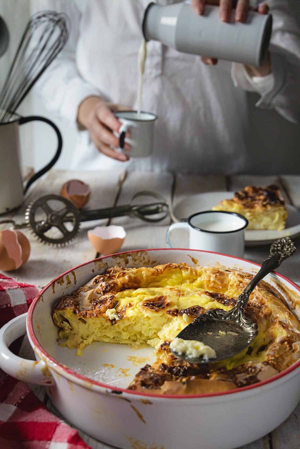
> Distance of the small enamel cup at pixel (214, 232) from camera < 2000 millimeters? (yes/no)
Yes
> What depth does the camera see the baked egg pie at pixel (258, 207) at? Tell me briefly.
Looks like 1041 millimeters.
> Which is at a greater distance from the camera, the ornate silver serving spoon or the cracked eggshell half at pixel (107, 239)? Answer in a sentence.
The cracked eggshell half, it's more distant.
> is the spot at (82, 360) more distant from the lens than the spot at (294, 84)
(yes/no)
No
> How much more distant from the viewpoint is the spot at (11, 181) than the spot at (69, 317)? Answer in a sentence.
The spot at (11, 181) sits 322 millimeters further back.
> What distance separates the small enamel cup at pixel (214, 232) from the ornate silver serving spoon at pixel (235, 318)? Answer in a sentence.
It's about 161 millimeters.
